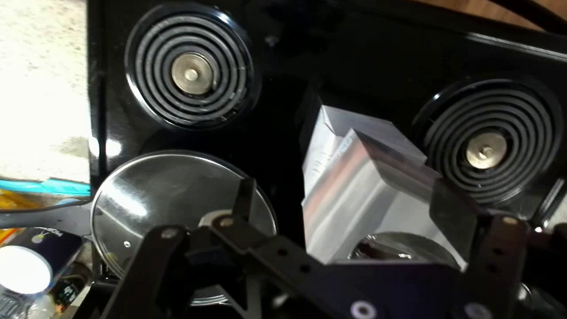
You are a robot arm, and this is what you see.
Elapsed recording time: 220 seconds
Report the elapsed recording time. The elapsed recording time is 220 seconds.
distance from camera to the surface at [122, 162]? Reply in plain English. The distance between the lens and the surface at [122, 162] is 51.5 cm.
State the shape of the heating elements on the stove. Round spirals
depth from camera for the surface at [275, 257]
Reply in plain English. The camera sees the surface at [275, 257] at a depth of 9.0 cm.
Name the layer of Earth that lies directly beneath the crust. The mantle lies directly beneath Earth's crust.
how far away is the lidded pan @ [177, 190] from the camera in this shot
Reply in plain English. From where the picture was taken, the lidded pan @ [177, 190] is about 51.6 cm away.
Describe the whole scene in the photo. A black stovetop with coil burners is seen from above, with a round, shiny lid or pan and a pale box-like object resting on it. Dark gripper parts reach in from the bottom edge. A speckled light counter and some small items are on the left.
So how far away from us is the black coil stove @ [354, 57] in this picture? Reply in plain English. The depth of the black coil stove @ [354, 57] is 45.3 cm.
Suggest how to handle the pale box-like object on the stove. Grip it gently by its sides and keep it off hot burners.
